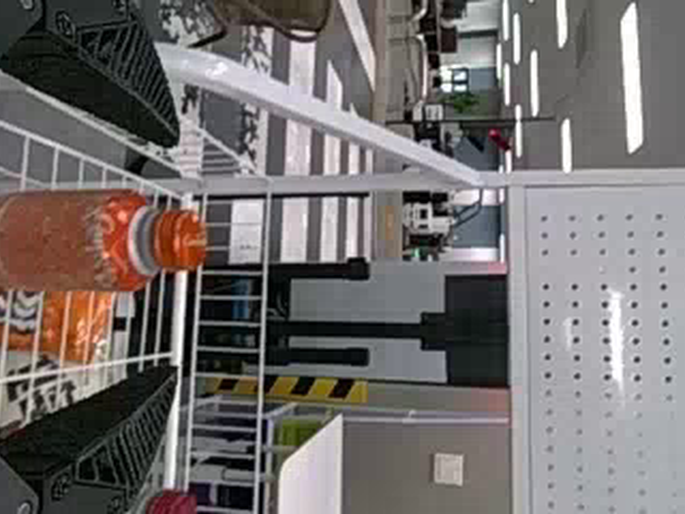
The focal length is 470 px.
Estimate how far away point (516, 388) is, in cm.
41.9
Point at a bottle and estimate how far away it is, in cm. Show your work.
Position in the image: (61, 240)
Opposite edges: (89, 191), (89, 290)
Size in the image = 290 - 191 = 99 px
Actual size ~ 5.8 cm
Depth = focal length * actual size / size in the image = 470 * 5.8 / 99 = 27.5 cm
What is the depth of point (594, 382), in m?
0.408
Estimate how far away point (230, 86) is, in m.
0.258
